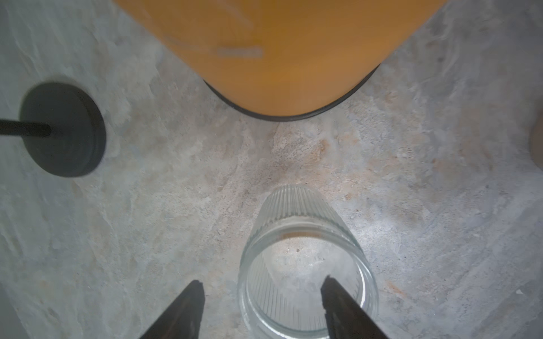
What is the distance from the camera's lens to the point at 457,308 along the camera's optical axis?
0.23 metres

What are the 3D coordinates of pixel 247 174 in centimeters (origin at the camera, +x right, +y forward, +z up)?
(-2.0, 22.9, 0.3)

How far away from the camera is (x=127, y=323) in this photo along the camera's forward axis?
0.951 feet

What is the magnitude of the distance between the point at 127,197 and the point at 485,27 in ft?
1.40

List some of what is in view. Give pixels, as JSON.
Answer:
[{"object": "clear ribbed glass jar", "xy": [296, 212]}]

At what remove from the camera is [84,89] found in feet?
0.78

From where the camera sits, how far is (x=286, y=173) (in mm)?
223

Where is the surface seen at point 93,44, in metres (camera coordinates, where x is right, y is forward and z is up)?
(-0.204, 0.228, 0.150)

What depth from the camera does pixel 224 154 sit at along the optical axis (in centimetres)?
22.9

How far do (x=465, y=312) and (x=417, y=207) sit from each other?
0.14 metres

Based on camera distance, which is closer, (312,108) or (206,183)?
(312,108)

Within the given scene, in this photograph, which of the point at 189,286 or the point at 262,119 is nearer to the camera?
the point at 189,286

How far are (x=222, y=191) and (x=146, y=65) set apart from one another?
0.544ft

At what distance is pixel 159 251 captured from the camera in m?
0.26

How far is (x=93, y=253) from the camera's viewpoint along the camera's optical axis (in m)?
0.28

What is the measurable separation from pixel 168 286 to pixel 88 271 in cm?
13.0

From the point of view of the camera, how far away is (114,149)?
0.25m
